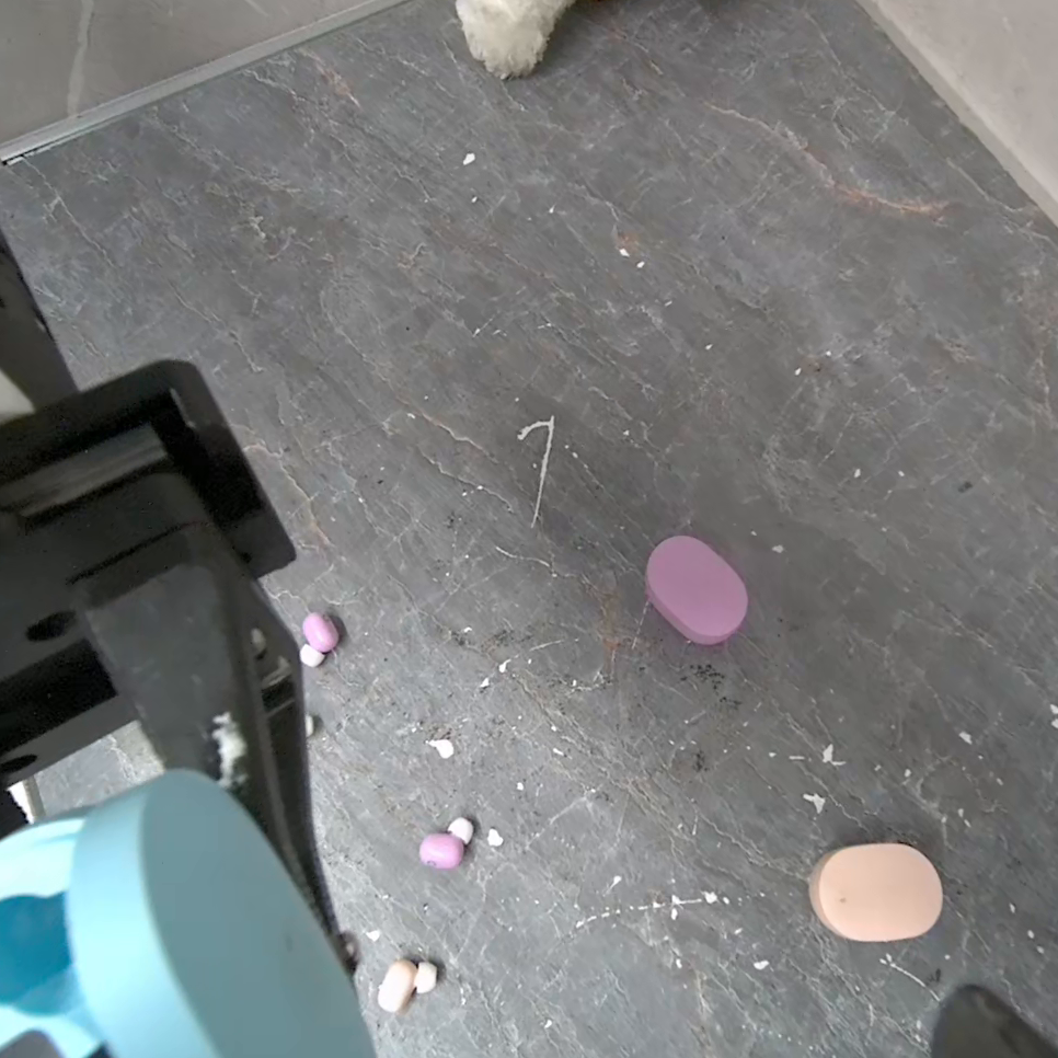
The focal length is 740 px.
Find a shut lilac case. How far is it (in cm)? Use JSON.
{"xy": [698, 588], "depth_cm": 39.3}
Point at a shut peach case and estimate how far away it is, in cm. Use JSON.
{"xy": [873, 889], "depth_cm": 34.9}
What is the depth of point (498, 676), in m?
0.401
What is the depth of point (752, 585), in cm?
41.9
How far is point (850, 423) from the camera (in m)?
0.451
